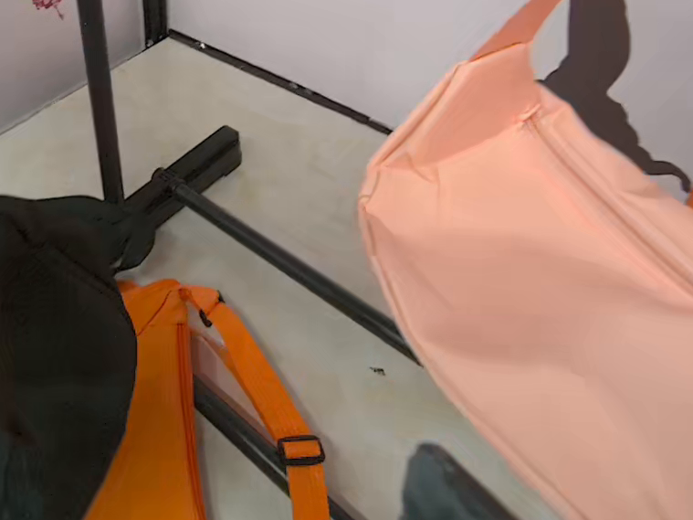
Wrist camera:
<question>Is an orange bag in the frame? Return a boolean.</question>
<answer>true</answer>
